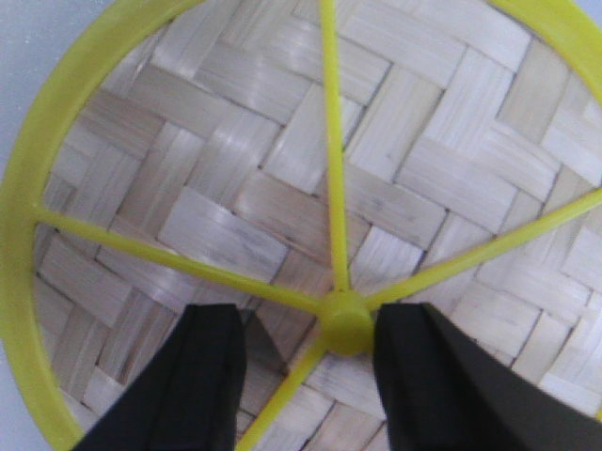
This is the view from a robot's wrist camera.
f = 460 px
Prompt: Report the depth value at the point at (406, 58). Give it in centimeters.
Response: That's 13.1 cm.

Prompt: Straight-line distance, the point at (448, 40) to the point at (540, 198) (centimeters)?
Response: My estimate is 5.2 cm.

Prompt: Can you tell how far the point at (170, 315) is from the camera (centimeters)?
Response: Looks like 13.4 cm.

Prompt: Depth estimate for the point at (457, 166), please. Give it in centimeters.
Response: Approximately 13.0 cm.

